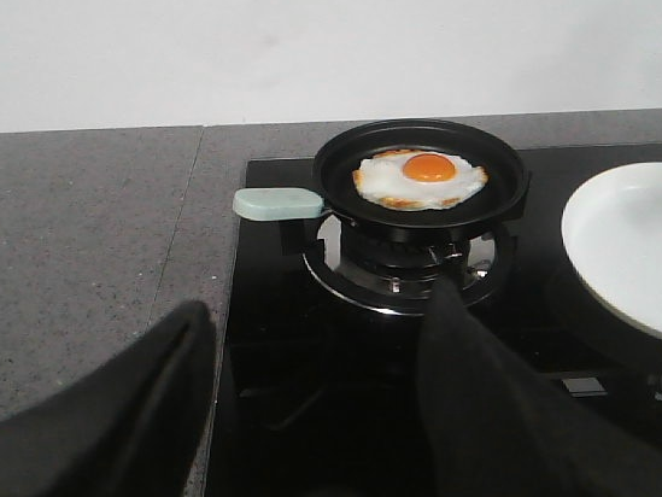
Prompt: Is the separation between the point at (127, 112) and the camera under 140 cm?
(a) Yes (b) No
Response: (a)

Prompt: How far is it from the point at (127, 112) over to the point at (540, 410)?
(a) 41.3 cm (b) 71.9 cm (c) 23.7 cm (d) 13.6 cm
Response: (b)

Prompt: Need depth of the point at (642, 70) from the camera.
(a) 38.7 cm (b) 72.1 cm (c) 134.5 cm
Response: (b)

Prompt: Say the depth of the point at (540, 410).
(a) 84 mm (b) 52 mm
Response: (a)

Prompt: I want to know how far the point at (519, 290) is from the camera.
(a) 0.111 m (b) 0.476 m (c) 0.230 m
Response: (b)

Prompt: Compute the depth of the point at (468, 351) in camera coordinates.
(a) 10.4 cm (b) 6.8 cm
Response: (a)

